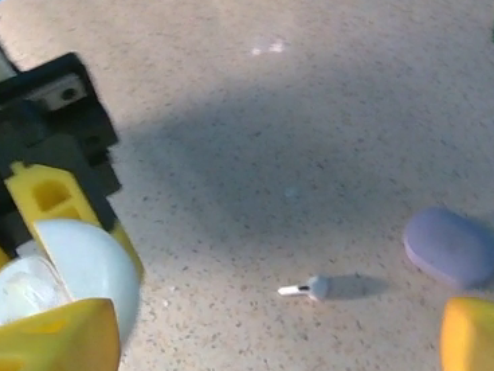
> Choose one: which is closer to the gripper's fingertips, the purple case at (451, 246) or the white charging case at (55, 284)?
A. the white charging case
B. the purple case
A
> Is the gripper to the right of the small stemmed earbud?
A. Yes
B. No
B
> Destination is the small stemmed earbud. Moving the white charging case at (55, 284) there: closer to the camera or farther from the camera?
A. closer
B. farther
B
